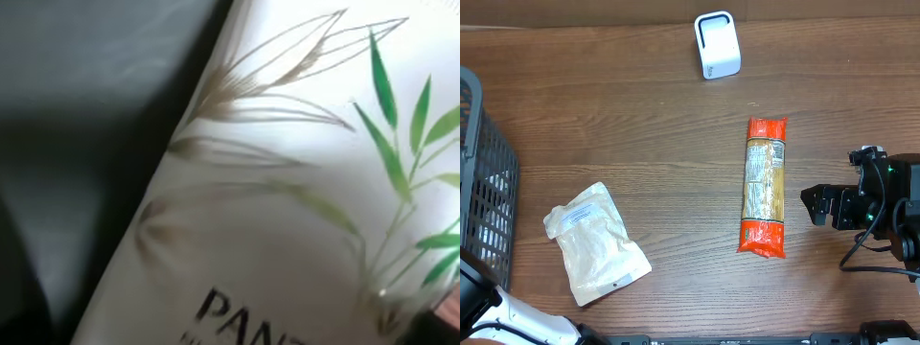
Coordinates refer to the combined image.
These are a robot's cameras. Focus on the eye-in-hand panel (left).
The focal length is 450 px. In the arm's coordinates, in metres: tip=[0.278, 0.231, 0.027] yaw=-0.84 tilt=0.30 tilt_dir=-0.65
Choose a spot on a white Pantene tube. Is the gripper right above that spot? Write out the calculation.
White Pantene tube: pixel (323, 214)
Going straight down, the gripper lands at: (209, 332)
Gap right in the image ≈ 0.019 m
Gap up in the image ≈ 0.031 m
Image right, in the arm's axes = (cos(yaw), sin(yaw)) = (cos(-0.84), sin(-0.84)) = (0.667, -0.745)
Image up, in the arm's axes = (-sin(yaw), cos(yaw)) = (0.745, 0.667)
Move = gap right × image right + gap up × image up = 0.019 × (0.667, -0.745) + 0.031 × (0.745, 0.667) = (0.036, 0.007) m
Goal = tip + move = (0.278, 0.231) + (0.036, 0.007) = (0.314, 0.238) m
Distance to move = √(0.036² + 0.007²) = 0.037 m
Lined up (within 0.02 m)? 0.037 ≥ 0.02, so no
